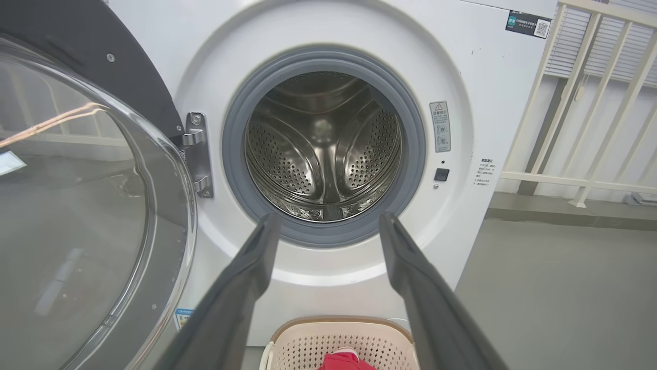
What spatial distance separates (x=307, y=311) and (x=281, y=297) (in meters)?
0.066

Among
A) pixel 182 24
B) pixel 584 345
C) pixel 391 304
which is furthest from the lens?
pixel 584 345

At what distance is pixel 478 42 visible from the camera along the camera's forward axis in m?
0.324

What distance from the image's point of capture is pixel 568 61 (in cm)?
112.9

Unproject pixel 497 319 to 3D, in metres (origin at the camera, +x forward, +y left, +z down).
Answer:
(0.794, -0.544, 0.394)

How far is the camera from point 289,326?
0.510 meters

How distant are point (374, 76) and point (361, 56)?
0.033m

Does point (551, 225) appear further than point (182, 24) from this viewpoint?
Yes

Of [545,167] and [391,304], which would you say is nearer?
[391,304]

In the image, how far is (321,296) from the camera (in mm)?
533

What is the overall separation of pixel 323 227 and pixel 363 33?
0.325 metres

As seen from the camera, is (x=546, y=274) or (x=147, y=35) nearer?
(x=147, y=35)

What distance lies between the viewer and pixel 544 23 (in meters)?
0.300

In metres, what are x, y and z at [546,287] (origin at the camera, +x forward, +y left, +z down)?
(0.991, -0.889, 0.363)

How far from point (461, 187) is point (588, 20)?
1373 millimetres

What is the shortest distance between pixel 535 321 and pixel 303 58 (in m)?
1.053

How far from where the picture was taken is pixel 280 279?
1.658 ft

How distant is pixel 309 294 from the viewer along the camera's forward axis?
1.744ft

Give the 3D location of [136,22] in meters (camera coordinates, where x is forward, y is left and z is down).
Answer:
(0.326, 0.262, -0.240)

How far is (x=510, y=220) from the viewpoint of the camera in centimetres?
138.4

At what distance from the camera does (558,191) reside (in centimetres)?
142.8

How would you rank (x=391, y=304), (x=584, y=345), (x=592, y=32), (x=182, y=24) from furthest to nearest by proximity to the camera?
(x=592, y=32)
(x=584, y=345)
(x=391, y=304)
(x=182, y=24)

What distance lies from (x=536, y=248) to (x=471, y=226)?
1165 millimetres
